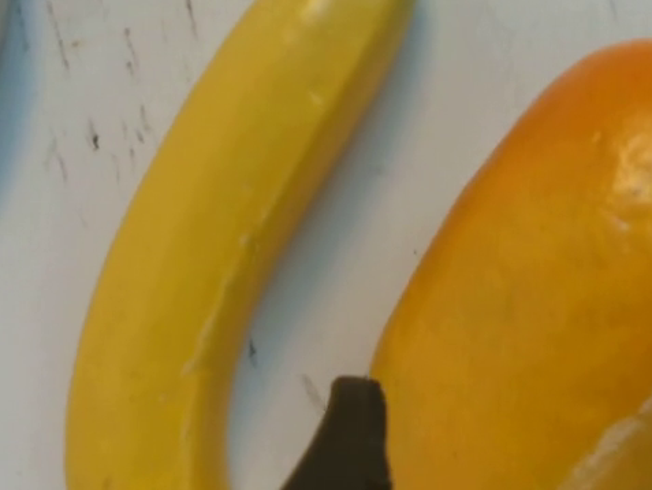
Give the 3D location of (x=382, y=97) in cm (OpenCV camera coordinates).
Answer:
(1.4, -3.7, 21.0)

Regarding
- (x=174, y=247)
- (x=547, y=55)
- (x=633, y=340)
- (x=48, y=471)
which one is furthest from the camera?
(x=48, y=471)

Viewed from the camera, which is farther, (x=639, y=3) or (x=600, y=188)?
(x=639, y=3)

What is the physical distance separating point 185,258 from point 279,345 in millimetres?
47

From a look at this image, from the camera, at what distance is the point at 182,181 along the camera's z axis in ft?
0.59

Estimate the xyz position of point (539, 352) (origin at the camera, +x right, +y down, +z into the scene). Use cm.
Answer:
(3.5, 1.8, 13.7)

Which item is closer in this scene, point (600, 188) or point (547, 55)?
point (600, 188)

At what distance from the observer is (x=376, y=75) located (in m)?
0.19

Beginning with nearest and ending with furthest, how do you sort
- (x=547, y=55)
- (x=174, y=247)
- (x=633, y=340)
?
(x=633, y=340) → (x=174, y=247) → (x=547, y=55)

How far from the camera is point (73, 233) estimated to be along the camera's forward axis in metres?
0.23

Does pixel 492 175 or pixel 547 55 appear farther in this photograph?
pixel 547 55

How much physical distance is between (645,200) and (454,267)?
3.3 centimetres

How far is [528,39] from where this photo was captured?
0.20m

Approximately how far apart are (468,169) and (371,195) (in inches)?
0.98

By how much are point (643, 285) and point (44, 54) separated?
171 millimetres

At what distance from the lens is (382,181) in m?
0.21

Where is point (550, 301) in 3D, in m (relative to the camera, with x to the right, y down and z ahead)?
(0.037, 0.009, 0.137)

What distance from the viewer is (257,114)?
178mm

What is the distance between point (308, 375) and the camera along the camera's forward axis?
0.698 ft

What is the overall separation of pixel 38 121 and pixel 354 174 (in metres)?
0.09

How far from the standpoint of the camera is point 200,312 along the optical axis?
17.9cm

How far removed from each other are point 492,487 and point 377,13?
101 mm

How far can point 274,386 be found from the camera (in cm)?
21.5
